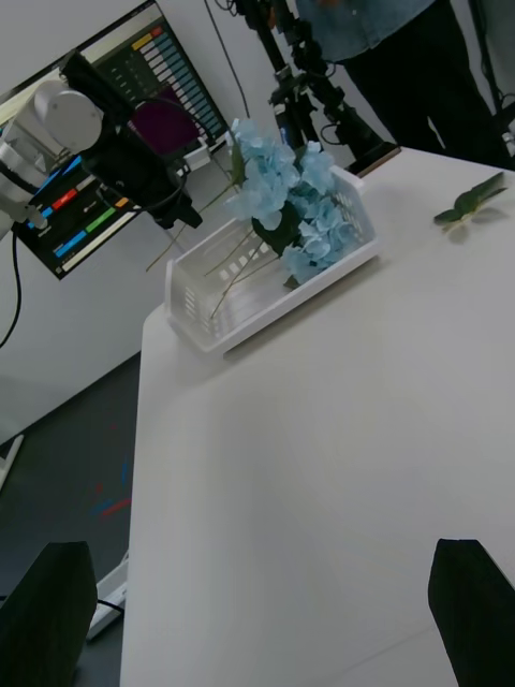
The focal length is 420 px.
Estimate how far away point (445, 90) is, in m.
1.359
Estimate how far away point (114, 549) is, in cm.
169.1
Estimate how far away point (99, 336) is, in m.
2.750
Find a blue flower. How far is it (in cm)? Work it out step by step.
Location: (315, 167)
Edge pixels: (316, 142), (318, 191)
Size in pixels = sqrt((318 - 316)^2 + (191 - 142)^2) = 49 px
Physical size ≈ 7.5 cm
Distance = focal length * physical size / size in pixels = 420 * 7.5 / 49 = 64.3 cm
